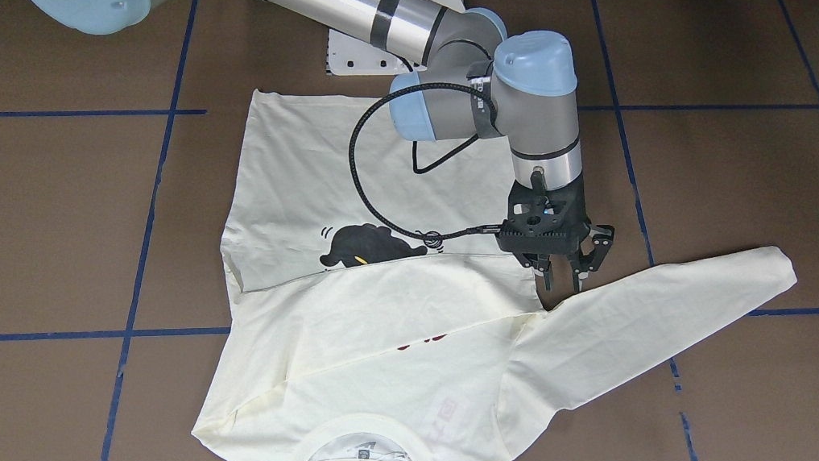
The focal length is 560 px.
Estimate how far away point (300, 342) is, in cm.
80.7
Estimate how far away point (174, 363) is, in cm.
79.5
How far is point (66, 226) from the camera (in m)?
0.88
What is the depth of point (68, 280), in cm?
84.2
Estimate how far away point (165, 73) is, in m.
1.01
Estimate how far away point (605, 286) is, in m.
0.88
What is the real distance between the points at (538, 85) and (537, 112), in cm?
2.8
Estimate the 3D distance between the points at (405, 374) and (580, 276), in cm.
28.7
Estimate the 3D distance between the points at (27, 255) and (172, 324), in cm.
26.0
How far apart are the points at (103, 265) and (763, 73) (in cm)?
121.6
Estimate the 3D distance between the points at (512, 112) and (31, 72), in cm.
94.3
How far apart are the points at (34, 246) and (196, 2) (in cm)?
55.0
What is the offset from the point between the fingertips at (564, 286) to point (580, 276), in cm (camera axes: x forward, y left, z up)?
-3.3, -1.3, 1.6
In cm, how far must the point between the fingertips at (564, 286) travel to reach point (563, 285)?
13.3
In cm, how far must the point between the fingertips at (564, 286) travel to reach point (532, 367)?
14.1
